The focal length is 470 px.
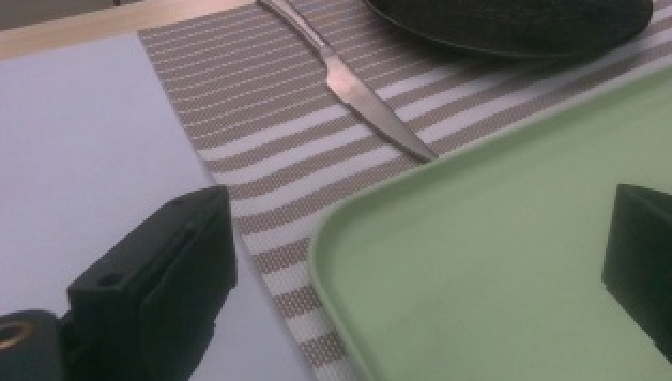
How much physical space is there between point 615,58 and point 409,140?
165mm

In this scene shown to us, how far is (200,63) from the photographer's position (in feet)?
1.02

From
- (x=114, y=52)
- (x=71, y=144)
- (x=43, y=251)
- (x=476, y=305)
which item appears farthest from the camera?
(x=114, y=52)

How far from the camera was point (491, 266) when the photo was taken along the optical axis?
189mm

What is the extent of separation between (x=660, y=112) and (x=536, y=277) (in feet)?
0.47

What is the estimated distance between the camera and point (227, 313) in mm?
185

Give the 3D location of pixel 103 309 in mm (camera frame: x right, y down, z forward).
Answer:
(-31, 16, 65)

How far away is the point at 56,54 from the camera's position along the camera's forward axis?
1.064 ft

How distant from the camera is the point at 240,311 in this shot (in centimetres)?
18.5

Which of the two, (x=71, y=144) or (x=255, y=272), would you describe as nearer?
(x=255, y=272)

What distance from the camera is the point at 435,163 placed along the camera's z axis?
0.703ft

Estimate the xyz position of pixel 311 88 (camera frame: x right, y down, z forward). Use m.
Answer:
(-0.014, -0.062, 0.285)

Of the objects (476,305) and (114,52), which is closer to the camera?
(476,305)

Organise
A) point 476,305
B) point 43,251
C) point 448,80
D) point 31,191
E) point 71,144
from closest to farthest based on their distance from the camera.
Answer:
point 476,305
point 43,251
point 31,191
point 71,144
point 448,80

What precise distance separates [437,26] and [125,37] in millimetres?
219

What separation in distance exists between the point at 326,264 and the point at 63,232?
0.397ft

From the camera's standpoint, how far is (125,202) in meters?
0.23

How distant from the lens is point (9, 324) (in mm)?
65

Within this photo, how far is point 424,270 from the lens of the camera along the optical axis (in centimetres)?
18.9

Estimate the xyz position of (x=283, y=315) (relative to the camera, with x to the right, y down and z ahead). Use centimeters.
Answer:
(-2.0, 4.8, 18.2)

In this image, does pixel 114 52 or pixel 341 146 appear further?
pixel 114 52

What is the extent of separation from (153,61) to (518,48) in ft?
0.77

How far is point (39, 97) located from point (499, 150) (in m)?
0.27
